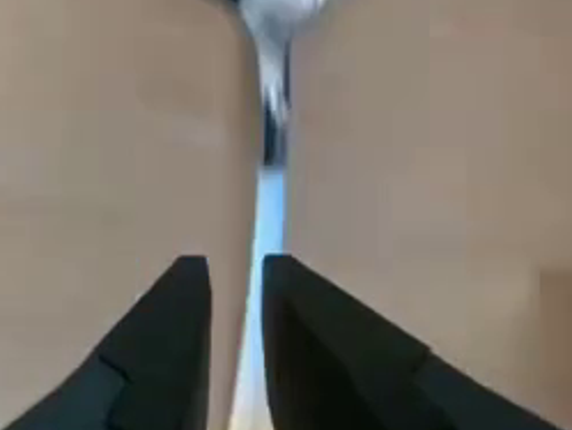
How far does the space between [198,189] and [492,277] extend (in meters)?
0.056

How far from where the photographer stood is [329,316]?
0.276 ft

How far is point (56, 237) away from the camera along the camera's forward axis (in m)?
0.120

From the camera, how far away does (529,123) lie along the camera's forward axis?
135 mm

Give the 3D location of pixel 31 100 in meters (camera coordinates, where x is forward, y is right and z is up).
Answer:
(0.113, -0.040, 0.018)

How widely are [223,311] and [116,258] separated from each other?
0.82 inches

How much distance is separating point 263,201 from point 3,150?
4.4 centimetres

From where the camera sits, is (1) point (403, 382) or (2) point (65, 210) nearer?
(1) point (403, 382)

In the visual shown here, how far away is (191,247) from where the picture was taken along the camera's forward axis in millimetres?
126

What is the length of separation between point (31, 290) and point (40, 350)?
11mm

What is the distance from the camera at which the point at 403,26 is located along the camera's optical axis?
0.125 meters

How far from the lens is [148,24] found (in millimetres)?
114

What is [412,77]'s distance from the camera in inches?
5.03

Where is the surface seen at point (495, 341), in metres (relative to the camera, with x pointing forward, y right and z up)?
(0.146, 0.038, -0.023)

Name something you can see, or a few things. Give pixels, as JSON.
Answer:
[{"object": "orange handle", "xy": [256, 346]}]

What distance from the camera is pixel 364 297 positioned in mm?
137

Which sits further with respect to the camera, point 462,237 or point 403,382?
point 462,237

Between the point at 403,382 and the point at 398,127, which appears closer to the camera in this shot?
the point at 403,382
